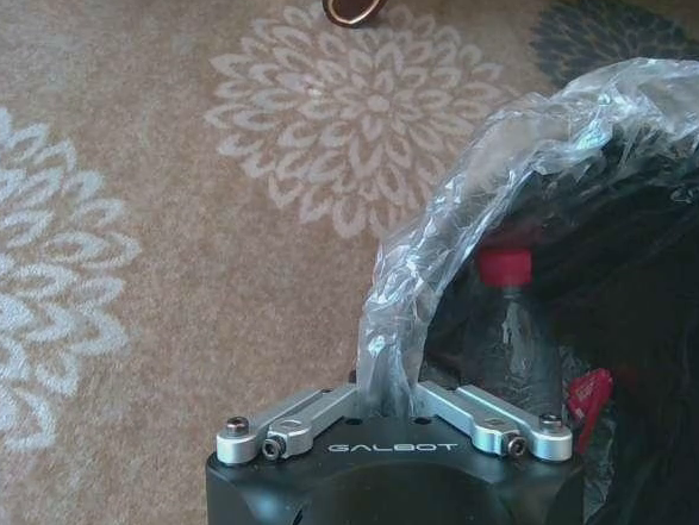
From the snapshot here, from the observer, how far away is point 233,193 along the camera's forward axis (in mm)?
550

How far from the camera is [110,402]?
42.9cm

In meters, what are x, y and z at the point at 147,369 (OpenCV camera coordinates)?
(-0.194, 0.103, 0.447)

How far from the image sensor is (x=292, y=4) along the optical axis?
714 millimetres

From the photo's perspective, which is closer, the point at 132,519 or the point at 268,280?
the point at 132,519

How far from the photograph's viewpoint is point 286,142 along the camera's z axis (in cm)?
59.6

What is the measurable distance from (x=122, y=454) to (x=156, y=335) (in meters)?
0.111

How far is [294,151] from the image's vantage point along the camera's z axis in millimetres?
592

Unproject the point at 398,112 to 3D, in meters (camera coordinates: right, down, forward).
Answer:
(0.068, -0.208, 0.651)

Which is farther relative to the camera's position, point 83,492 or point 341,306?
point 341,306

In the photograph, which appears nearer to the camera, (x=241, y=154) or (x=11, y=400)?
(x=11, y=400)

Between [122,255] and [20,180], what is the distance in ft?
0.481

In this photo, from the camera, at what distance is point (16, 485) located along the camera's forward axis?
389mm

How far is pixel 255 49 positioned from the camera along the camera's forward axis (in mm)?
659

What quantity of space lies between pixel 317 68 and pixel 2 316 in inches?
19.05

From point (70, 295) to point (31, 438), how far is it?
0.135 metres

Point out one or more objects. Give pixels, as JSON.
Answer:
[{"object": "liner", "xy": [448, 226]}, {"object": "red cap", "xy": [505, 267]}]

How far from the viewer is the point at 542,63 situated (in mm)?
753
